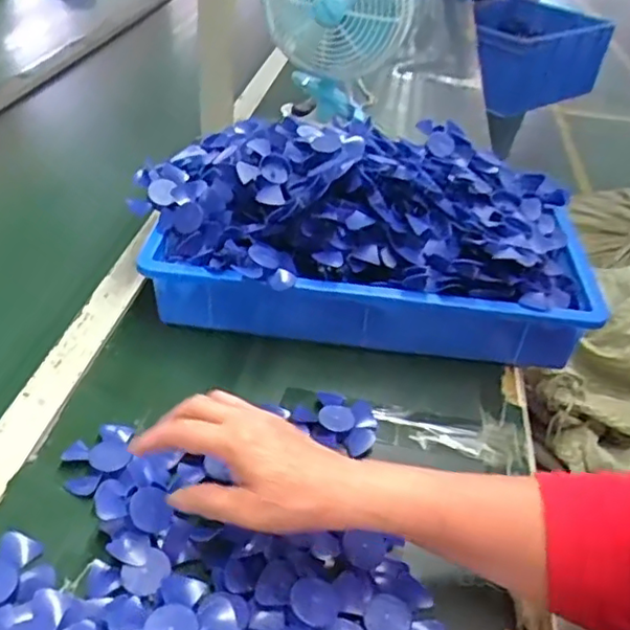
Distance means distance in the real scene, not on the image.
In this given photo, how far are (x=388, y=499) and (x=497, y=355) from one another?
10.67 inches

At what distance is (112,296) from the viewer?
0.657 meters

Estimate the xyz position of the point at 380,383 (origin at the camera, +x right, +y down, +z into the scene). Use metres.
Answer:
(0.061, 0.064, 0.607)

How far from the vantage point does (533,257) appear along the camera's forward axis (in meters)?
0.590

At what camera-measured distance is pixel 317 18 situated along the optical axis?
842 millimetres

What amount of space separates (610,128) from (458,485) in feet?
5.728

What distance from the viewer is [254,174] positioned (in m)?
0.626

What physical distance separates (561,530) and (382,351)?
0.281 metres

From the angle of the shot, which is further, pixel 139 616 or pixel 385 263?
pixel 385 263

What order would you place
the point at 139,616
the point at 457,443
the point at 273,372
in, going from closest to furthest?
the point at 139,616
the point at 457,443
the point at 273,372

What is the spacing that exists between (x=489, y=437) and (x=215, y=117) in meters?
0.642

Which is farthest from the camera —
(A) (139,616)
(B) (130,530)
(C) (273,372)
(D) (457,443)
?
(C) (273,372)

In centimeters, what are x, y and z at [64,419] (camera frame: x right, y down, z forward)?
(-20.7, 8.6, 54.0)

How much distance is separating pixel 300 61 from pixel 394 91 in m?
0.260

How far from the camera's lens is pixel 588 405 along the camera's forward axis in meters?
0.792

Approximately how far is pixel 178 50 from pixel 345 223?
1950 mm

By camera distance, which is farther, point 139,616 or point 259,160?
point 259,160

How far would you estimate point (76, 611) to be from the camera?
39.0cm

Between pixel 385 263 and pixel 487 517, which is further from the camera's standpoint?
pixel 385 263

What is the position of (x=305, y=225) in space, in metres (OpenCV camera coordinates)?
(-0.009, -0.081, 0.590)

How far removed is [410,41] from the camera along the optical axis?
4.312ft

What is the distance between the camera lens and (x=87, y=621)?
38.6 centimetres

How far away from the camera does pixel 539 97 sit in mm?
1919
